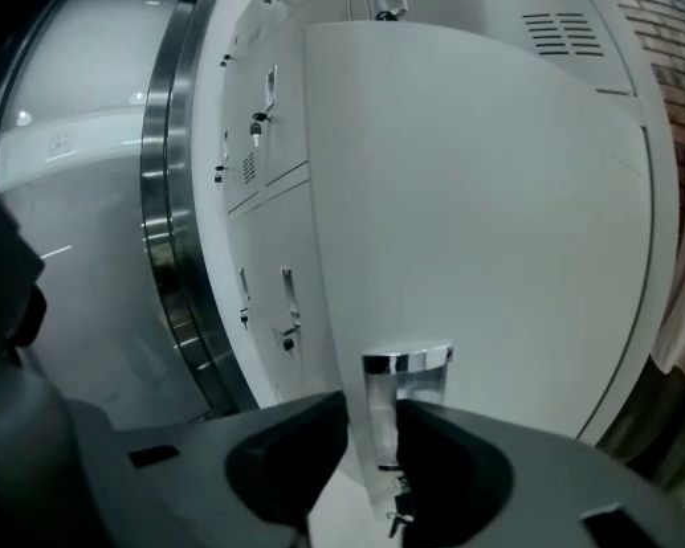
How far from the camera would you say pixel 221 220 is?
636 mm

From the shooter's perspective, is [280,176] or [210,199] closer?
[280,176]

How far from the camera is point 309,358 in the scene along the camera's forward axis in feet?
1.42

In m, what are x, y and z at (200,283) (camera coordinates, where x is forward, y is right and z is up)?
(0.593, -0.458, -0.024)

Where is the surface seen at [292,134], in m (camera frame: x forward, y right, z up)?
(0.313, -0.092, 0.240)

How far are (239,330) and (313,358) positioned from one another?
400mm

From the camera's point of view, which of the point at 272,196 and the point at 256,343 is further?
the point at 256,343

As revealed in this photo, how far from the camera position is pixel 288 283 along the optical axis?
0.42m

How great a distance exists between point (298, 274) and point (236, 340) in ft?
1.58

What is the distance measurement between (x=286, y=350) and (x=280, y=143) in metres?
0.42

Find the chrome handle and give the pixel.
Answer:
(404,362)

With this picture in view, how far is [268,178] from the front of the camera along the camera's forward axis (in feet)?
1.28

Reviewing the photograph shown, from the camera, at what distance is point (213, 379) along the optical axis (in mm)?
776

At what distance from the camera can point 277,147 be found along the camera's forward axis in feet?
1.15

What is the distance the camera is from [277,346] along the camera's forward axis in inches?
21.77

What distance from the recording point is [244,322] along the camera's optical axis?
68.0cm

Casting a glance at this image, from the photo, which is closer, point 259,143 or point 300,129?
point 300,129

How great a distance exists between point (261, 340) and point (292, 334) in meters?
0.25
